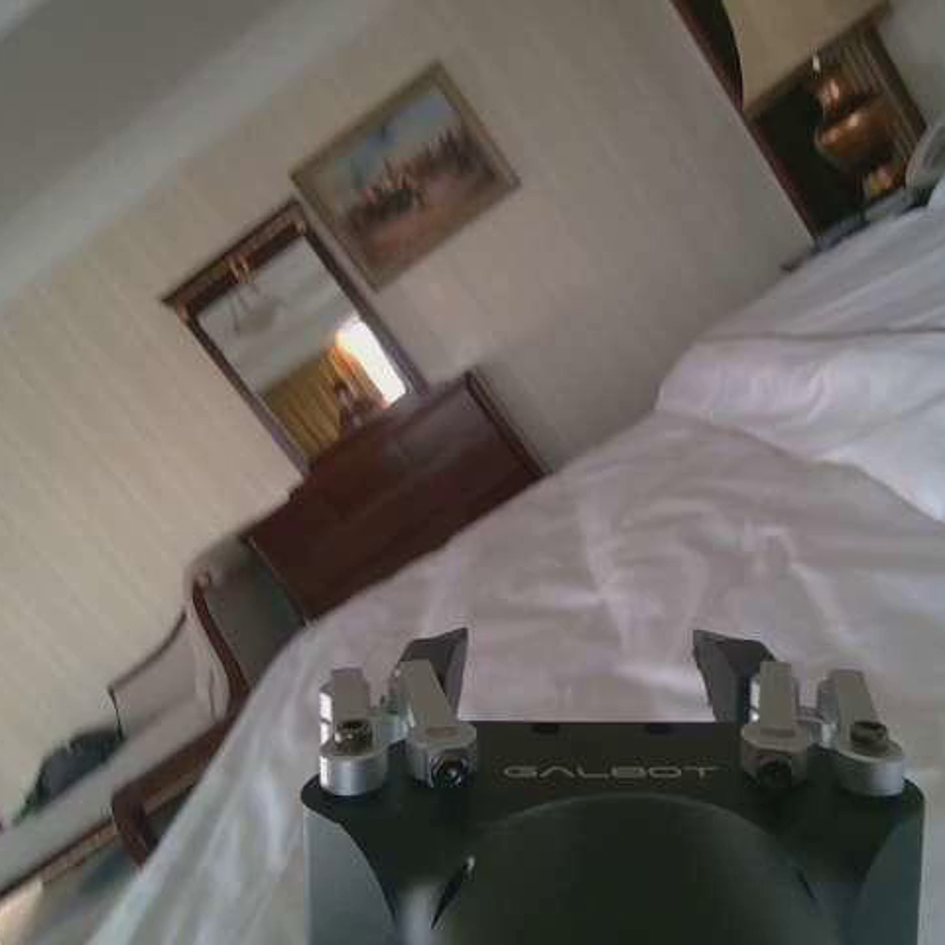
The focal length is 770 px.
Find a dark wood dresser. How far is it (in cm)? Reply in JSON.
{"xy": [382, 501], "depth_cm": 313.4}
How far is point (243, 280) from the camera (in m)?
3.335
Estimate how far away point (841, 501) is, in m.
0.693
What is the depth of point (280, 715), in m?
1.204
